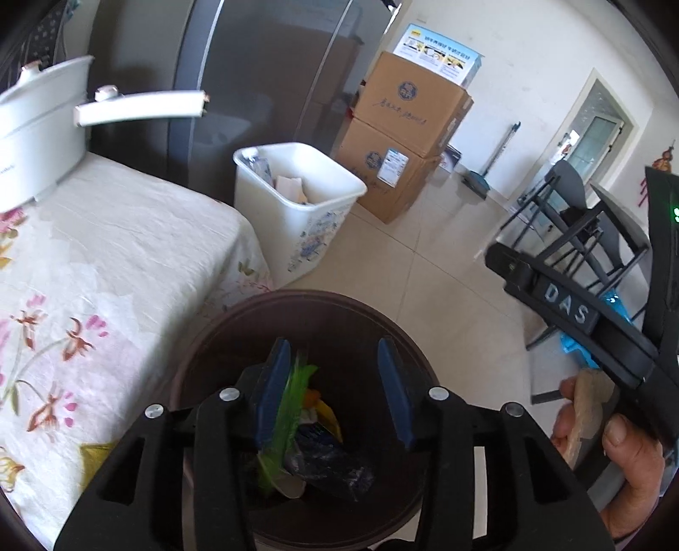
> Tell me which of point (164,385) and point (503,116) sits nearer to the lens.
Point (164,385).
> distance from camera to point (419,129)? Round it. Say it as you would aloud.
Thirty inches.
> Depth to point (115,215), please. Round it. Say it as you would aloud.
Eight inches.
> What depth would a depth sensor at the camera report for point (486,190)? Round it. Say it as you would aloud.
Seventy-seven inches.
